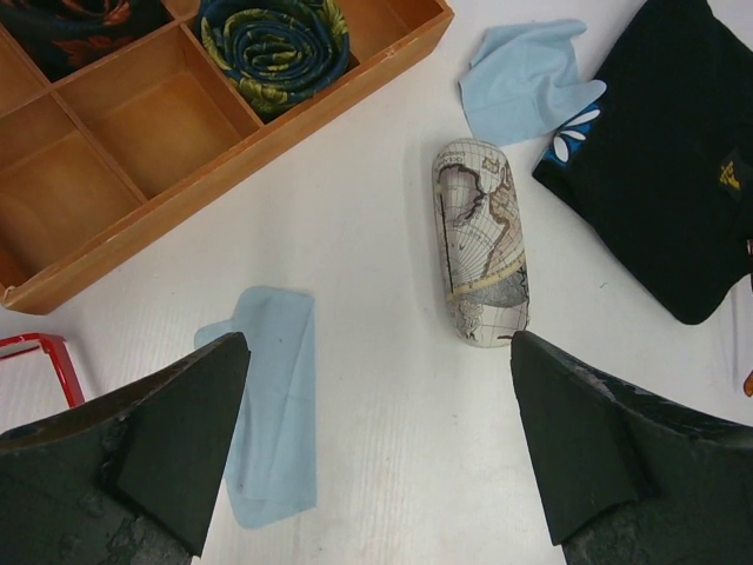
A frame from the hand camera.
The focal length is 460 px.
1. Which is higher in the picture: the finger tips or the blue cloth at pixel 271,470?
In the picture, the finger tips appear higher than the blue cloth at pixel 271,470.
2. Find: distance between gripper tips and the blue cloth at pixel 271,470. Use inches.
The blue cloth at pixel 271,470 is 8 inches away.
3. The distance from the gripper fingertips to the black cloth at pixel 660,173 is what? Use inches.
It's 15 inches.
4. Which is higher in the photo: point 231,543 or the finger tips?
In the photo, the finger tips appear higher than point 231,543.
